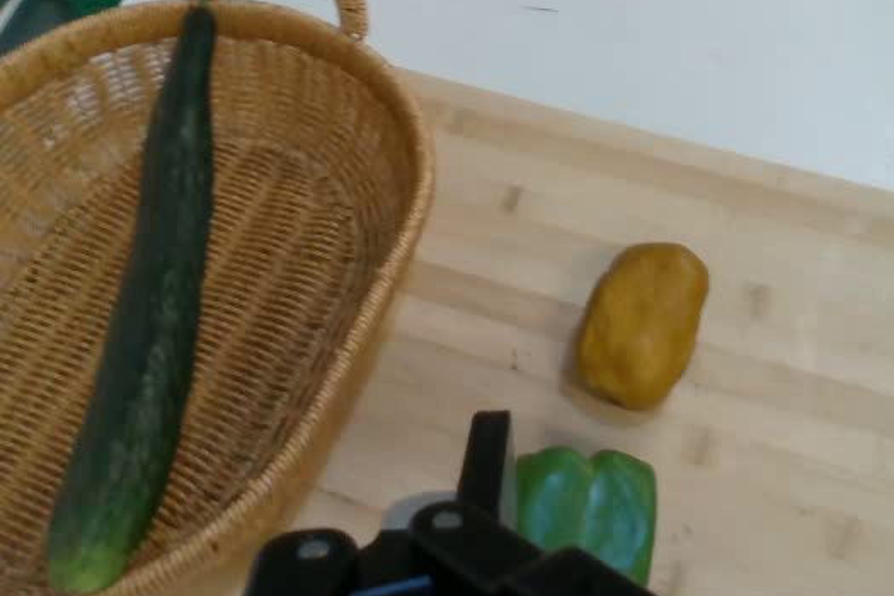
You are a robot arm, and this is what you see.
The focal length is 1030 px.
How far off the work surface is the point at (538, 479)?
2.4 inches.
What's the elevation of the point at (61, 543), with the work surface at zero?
2.9 inches.
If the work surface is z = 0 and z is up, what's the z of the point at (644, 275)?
2.0 inches.
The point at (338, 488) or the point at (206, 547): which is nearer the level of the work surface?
The point at (338, 488).
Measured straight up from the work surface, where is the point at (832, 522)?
0.0 inches.
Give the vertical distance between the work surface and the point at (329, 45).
2.9 inches.
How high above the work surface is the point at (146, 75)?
1.8 inches.
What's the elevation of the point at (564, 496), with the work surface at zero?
2.3 inches.
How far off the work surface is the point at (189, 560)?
2.4 inches.
